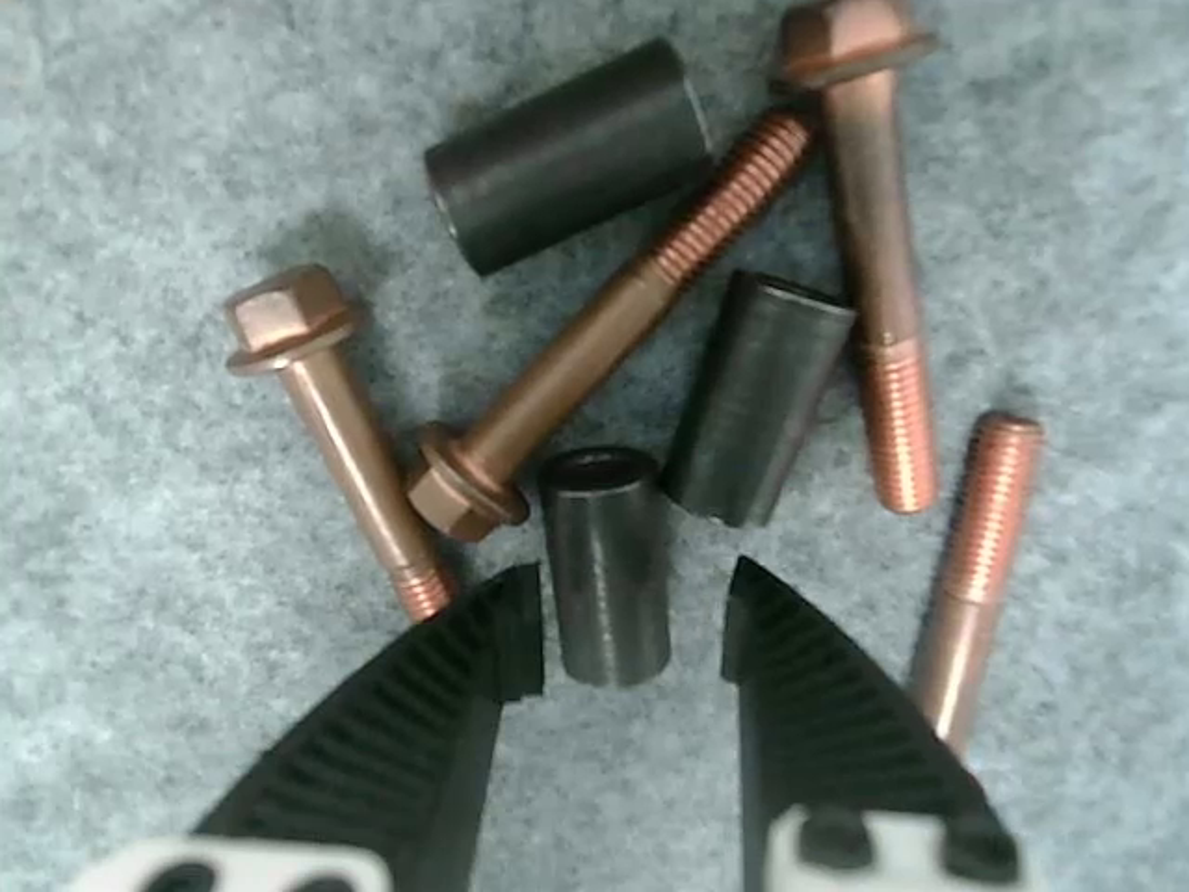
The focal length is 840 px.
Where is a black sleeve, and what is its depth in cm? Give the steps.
Pixel: (604, 569)
Edge pixels: (600, 446), (626, 686)
Size in pixels = √((626 - 600)² + (686 - 446)²) = 241 px
Physical size ≈ 3.8 cm
Depth = focal length × physical size / size in pixels = 840 × 3.8 / 241 = 13.2 cm
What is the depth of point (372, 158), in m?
0.118
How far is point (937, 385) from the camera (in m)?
0.133
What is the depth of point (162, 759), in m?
0.152
